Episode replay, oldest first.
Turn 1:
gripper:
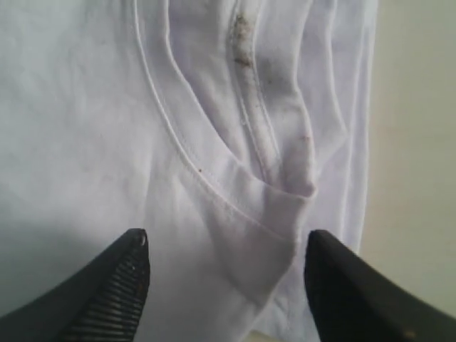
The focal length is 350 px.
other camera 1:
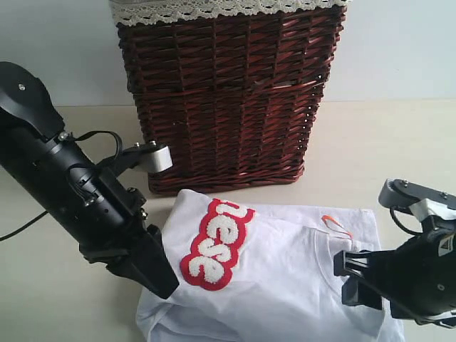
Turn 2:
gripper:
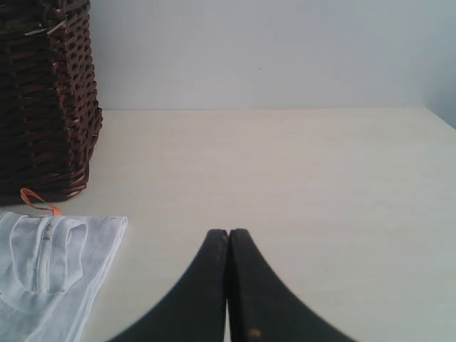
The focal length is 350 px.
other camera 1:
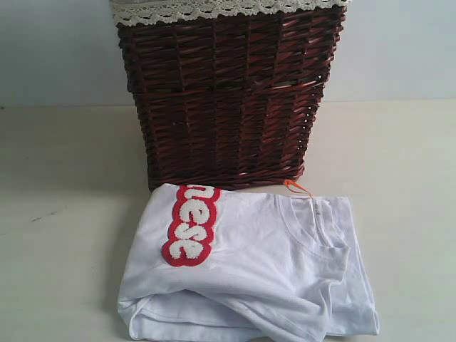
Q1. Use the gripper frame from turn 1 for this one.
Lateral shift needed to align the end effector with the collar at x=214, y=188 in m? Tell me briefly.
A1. It comes to 0.004 m to the left.

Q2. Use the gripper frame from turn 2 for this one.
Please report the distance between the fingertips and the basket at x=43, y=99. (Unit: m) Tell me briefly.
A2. The basket at x=43, y=99 is 0.330 m away.

